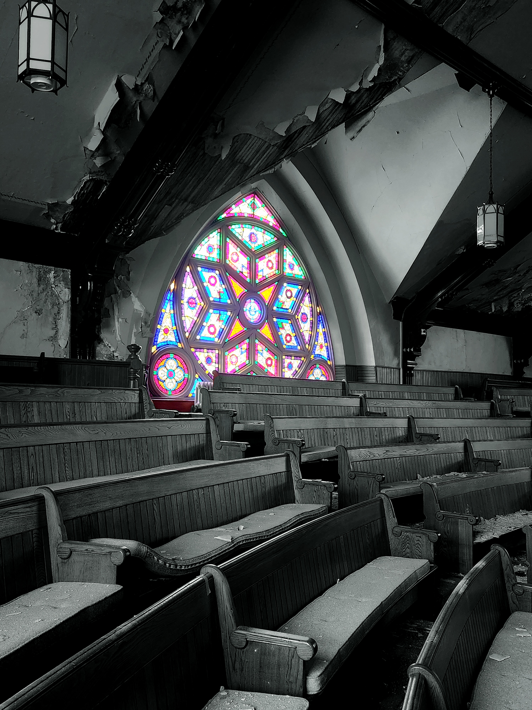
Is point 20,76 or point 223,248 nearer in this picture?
point 20,76

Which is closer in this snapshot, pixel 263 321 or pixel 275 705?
pixel 275 705

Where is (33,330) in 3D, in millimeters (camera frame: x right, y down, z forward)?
(-1793, -191, 4320)

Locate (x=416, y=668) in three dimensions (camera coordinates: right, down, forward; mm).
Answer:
(276, 572, 1022)

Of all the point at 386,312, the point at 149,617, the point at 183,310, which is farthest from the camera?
the point at 386,312

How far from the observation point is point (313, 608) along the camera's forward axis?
167 centimetres

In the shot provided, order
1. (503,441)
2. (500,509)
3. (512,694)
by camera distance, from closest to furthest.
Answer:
(512,694) → (500,509) → (503,441)

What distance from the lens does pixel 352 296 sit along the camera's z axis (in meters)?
7.33

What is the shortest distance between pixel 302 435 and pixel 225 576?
218 centimetres

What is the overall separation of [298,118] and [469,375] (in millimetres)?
5357

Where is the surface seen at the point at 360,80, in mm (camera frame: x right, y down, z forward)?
(730, -2121, 4324)

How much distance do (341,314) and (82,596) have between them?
627 centimetres

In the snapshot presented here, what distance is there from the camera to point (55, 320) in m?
4.44

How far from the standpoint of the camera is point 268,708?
1.15 metres

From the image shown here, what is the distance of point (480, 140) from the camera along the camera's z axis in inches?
221

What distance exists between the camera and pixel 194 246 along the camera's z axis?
20.3ft

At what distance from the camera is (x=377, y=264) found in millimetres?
7344

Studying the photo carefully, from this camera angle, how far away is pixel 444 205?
20.4ft

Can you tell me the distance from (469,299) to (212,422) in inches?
246

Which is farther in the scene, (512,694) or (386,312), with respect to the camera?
(386,312)

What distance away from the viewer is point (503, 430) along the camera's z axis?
15.5ft

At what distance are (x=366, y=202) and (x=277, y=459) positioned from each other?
5.07 meters

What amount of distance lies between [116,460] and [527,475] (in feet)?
7.96
